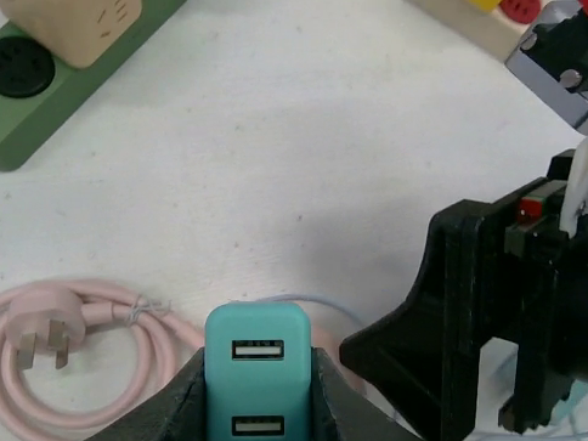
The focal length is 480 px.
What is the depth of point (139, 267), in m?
0.274
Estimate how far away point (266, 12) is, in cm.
32.4
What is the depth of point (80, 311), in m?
0.242
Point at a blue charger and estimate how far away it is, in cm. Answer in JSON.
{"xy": [258, 341], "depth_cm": 11.4}
